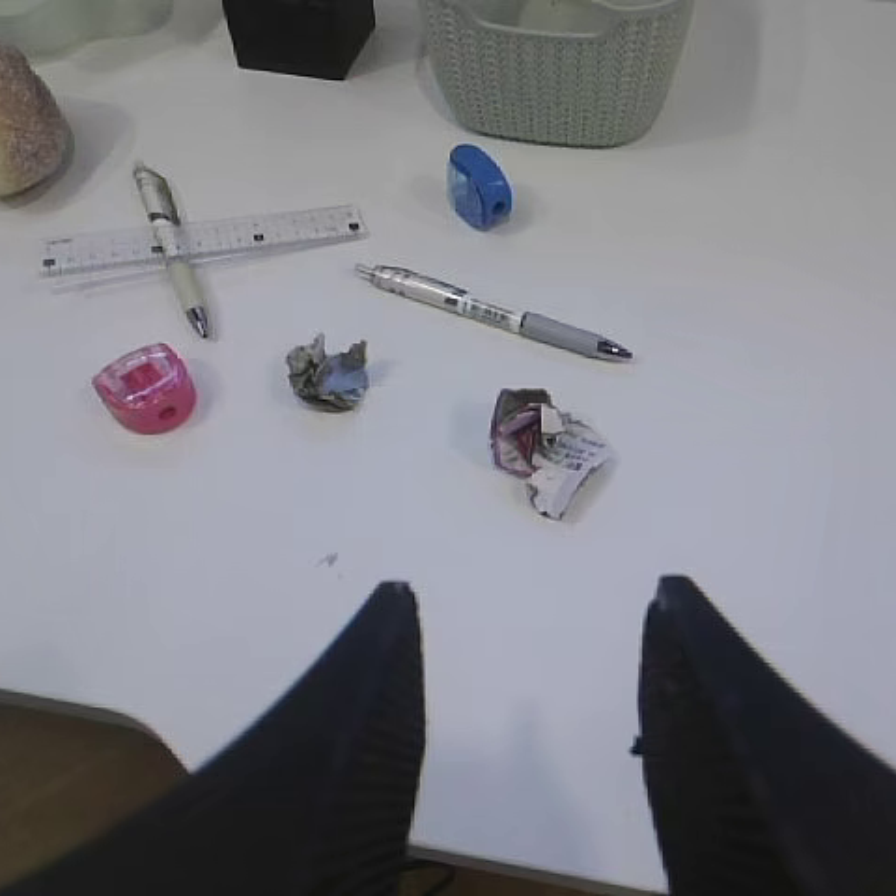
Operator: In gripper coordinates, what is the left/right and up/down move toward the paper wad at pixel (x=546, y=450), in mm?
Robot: Shift 12 mm to the right and 104 mm down.
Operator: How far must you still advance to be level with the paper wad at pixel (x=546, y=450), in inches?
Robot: Roughly 9.9 in.
